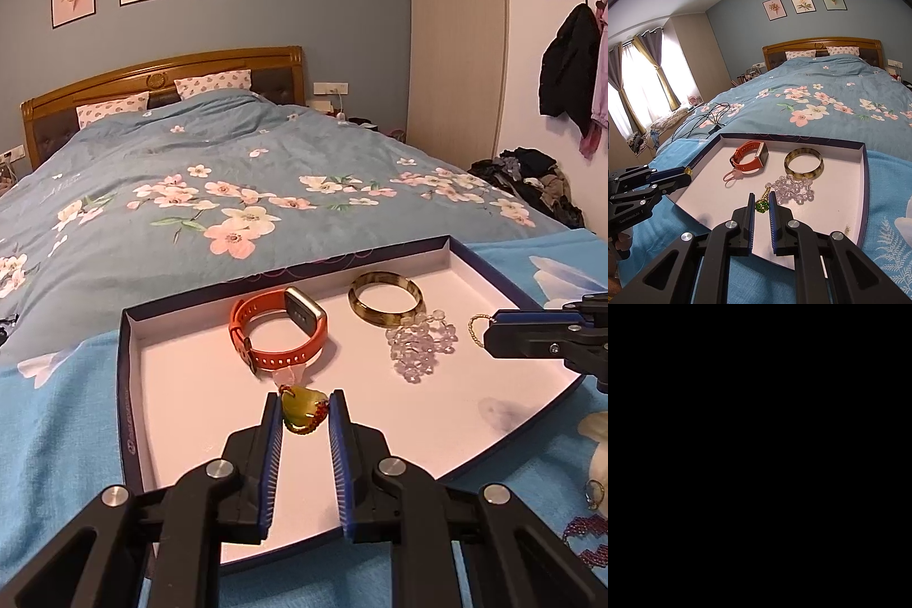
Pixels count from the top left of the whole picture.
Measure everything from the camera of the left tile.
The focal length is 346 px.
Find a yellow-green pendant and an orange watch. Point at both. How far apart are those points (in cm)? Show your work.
Yellow-green pendant: at (304, 410), depth ≈ 12.3 cm
Orange watch: at (279, 328), depth ≈ 25.7 cm
Gap in the image plane ≈ 3.0 cm
Depth gap = 25.7 - 12.3 = 13.4 cm
Distance = √(gap in the image plane² + depth gap²) = √(3.0² + 13.4²) = 13.7 cm
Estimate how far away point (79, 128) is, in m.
1.49
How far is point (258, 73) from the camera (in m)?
1.69
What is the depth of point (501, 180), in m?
1.40
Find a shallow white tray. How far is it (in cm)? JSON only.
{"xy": [187, 401], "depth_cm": 20.6}
